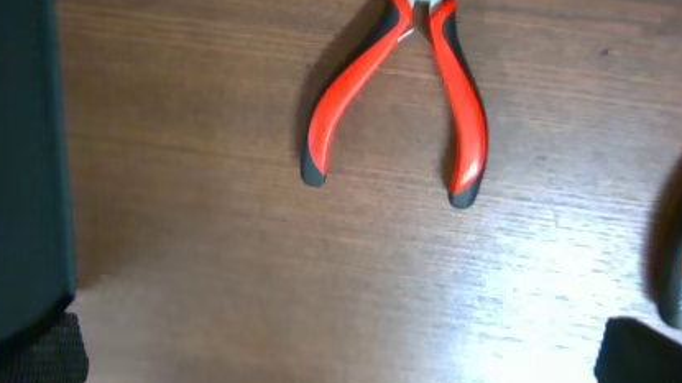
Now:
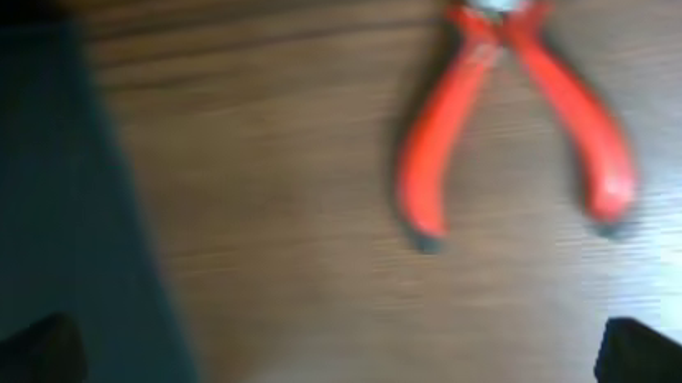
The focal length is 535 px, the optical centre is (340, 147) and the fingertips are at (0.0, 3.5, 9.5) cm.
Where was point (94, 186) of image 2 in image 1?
[22, 50]
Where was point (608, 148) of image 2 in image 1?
[478, 138]
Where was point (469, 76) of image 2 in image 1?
[387, 48]
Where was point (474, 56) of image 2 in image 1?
[396, 32]
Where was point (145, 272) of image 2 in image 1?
[47, 145]
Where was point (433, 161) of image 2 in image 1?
[337, 111]
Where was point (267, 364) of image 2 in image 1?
[138, 258]
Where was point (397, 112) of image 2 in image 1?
[318, 60]
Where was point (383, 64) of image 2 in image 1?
[322, 18]
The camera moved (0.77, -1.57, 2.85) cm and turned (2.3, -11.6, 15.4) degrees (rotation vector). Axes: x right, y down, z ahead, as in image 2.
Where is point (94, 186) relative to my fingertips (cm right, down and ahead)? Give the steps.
In image 1: (22, 50)
Lens distortion: small
Corrected for the turn = (22, 50) rotated by (-2.3, 11.6, -15.4) degrees = (144, 145)
Shift in x = 144 - 94 = 50 px
Pixels from centre = 144 - 340 = -196 px
Depth = (focal length × move right - pixels from centre × move ahead) / shift = (535 × 0.77 - (-196) × 2.85) / 50 = (411.95 - (-558.6)) / 50 = 970.55 / 50 = 19.4 cm
Right of the camera = (x - centre x) × depth / focal length = (94 - 340) × 19.4 / 535 = -8.9 cm
Down from the camera = (y - centre y) × depth / focal length = (186 - 147) × 19.4 / 535 = 1.4 cm
Offset = (right, down, depth) - fingertips = (-8.9, 1.4, 19.4) - (0.0, 3.5, 9.5) = (-8.9, -2.1, 9.9) cm
Between the fingers? no
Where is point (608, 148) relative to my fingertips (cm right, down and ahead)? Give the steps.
In image 1: (478, 138)
Lens distortion: small
Corrected for the turn = (478, 138) rotated by (-2.3, 11.6, -15.4) degrees = (595, 105)
Shift in y = 105 - 148 = -43 px
Pixels from centre = 105 - 147 = -42 px
Depth = (focal length × move down - pixels from centre × move ahead) / shift = (535 × (-1.57) - (-42) × 2.85) / (-43) = (-839.95 - (-119.7)) / (-43) = -720.25 / (-43) = 16.8 cm
Right of the camera = (x - centre x) × depth / focal length = (608 - 340) × 16.8 / 535 = 8.4 cm
Down from the camera = (y - centre y) × depth / focal length = (148 - 147) × 16.8 / 535 = 0.0 cm
Offset = (right, down, depth) - fingertips = (8.4, 0.0, 16.8) - (0.0, 3.5, 9.5) = (8.4, -3.5, 7.3) cm
Between the fingers? no
